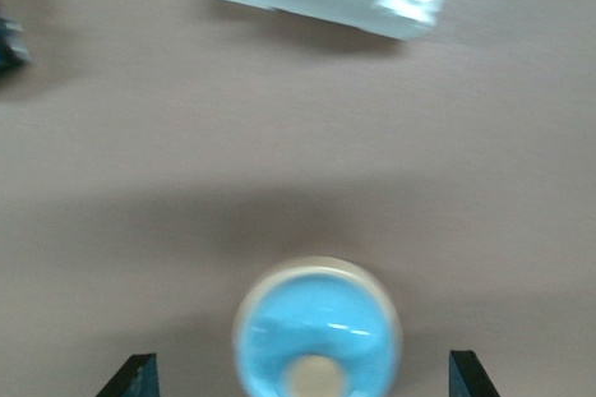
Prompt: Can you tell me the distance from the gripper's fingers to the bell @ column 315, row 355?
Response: 0.2 inches

